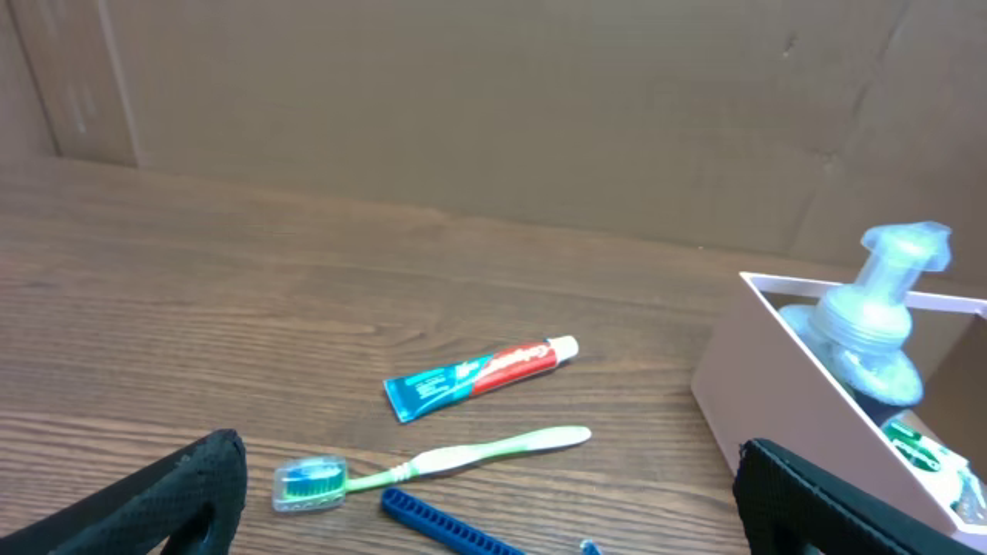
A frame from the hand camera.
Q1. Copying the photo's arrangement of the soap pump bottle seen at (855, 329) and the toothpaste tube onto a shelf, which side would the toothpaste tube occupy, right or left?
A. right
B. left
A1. B

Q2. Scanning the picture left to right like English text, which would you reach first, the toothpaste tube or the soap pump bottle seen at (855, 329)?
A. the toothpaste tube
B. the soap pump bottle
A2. A

